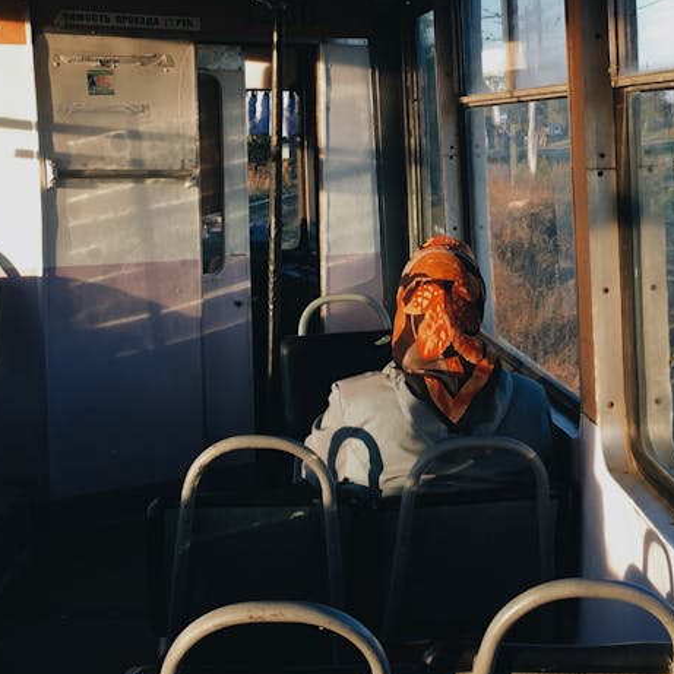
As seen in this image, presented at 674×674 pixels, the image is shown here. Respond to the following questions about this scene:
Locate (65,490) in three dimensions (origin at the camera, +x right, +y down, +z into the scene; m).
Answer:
(-1.32, 0.74, 5.27)

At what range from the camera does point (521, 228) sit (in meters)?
3.61

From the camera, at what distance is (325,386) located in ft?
13.4

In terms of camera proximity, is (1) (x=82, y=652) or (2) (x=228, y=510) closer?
(2) (x=228, y=510)

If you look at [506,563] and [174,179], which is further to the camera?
[174,179]

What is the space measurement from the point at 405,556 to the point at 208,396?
3.30 m

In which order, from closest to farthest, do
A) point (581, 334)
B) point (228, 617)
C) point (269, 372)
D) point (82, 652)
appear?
point (228, 617)
point (581, 334)
point (82, 652)
point (269, 372)

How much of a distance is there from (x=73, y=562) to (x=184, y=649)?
11.8 ft

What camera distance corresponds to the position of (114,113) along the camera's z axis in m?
5.14

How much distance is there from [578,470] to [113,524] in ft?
9.93

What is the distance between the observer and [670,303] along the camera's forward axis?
2439 millimetres

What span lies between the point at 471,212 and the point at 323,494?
2.32 meters

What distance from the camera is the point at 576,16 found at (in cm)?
260

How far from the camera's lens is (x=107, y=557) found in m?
4.89

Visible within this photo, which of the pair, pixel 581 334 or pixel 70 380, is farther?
pixel 70 380

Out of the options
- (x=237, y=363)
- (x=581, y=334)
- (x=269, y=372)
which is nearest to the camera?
(x=581, y=334)

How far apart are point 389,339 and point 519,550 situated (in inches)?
69.3

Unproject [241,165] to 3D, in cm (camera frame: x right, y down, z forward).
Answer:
(-50, -90, 551)

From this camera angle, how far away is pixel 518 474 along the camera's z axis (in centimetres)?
272

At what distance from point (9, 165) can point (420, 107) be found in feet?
6.57

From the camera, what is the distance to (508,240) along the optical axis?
383cm

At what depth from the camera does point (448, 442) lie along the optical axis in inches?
90.9

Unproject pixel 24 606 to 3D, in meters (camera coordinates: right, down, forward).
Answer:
(-1.25, 1.08, 4.40)
